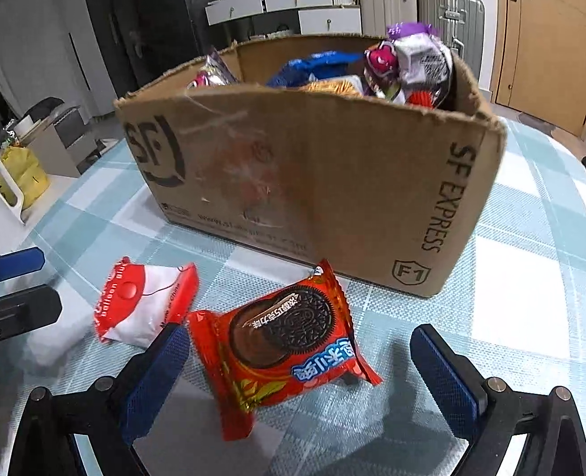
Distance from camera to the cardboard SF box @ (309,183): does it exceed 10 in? no
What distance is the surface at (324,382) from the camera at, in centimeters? That's 9.6 cm.
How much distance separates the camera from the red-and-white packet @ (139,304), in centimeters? It's 13.5 cm away.
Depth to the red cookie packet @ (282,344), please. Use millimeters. It's roughly 103 mm from the lens.
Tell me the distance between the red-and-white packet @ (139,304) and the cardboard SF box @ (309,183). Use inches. My estimate is 4.5 in.
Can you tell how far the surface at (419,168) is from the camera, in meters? It's roughly 0.077 m from the lens.
